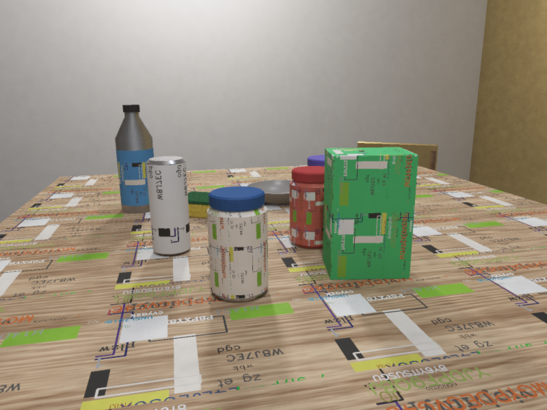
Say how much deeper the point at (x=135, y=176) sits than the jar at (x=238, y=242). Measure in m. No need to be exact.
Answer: roughly 0.36 meters
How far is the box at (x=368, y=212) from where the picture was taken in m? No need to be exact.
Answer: roughly 0.52 meters
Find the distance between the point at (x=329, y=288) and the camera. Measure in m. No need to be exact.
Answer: roughly 0.52 meters
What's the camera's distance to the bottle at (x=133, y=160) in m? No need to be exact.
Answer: roughly 0.82 meters
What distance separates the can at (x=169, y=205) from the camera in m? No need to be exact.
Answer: roughly 0.60 meters
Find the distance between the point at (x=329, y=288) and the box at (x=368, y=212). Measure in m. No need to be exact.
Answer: roughly 0.10 meters
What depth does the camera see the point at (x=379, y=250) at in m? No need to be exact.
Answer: roughly 0.53 meters
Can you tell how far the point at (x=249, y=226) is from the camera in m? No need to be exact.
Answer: roughly 0.46 meters
